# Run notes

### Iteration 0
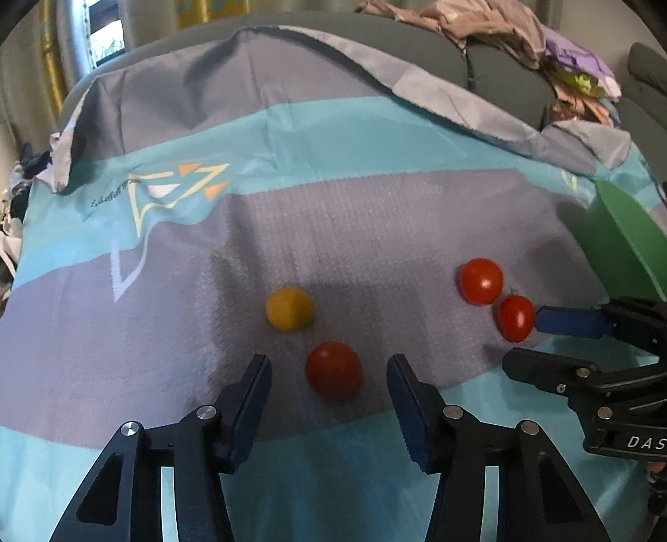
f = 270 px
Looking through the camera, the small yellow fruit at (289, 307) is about 142 mm away.
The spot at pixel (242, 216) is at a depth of 179 mm.

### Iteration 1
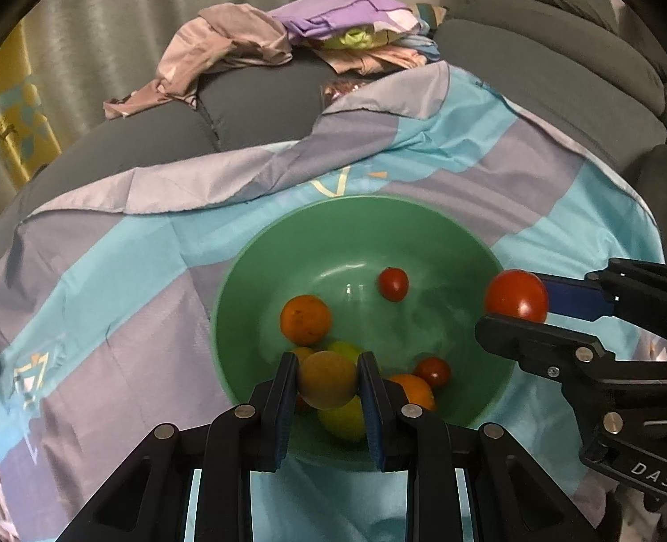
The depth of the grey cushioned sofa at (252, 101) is 413 mm.
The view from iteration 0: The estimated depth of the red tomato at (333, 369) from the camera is 120 mm.
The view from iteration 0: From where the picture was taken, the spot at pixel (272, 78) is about 318 mm away.
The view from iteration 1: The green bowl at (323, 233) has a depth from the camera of 238 mm.
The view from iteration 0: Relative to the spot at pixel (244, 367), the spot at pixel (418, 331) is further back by 34 mm.
